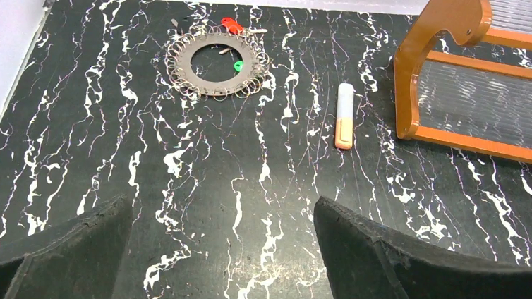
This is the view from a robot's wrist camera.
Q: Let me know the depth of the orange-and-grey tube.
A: 43.5 centimetres
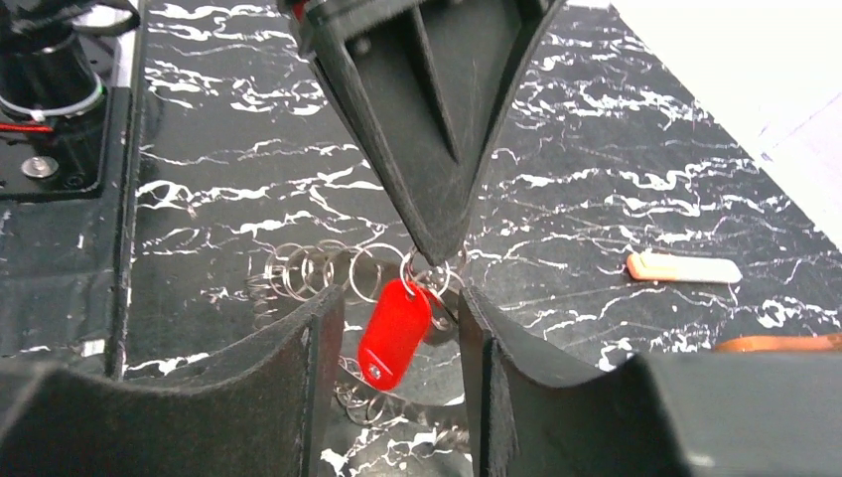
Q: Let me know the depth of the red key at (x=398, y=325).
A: 14.3 centimetres
